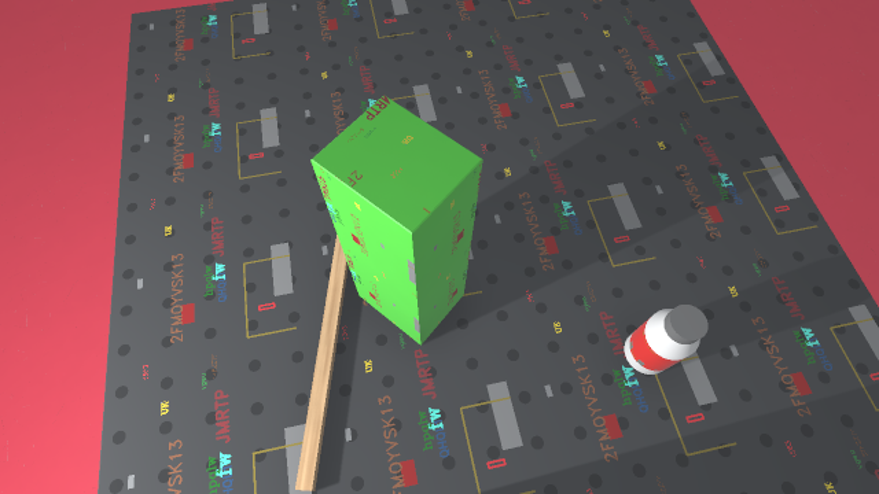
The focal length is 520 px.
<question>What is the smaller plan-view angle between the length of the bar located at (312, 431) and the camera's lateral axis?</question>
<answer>roughly 87°</answer>
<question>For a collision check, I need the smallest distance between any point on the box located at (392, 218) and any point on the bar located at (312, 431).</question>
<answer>roughly 16 mm</answer>
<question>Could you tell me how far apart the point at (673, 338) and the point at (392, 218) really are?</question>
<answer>roughly 265 mm</answer>
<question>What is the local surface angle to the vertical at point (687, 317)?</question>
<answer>roughly 90°</answer>
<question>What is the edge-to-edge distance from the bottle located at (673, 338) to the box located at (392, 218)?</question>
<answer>roughly 163 mm</answer>
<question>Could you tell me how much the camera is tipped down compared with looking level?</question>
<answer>roughly 64°</answer>
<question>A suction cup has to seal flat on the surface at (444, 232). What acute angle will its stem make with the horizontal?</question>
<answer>roughly 0°</answer>
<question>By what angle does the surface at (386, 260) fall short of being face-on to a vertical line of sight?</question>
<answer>roughly 90°</answer>
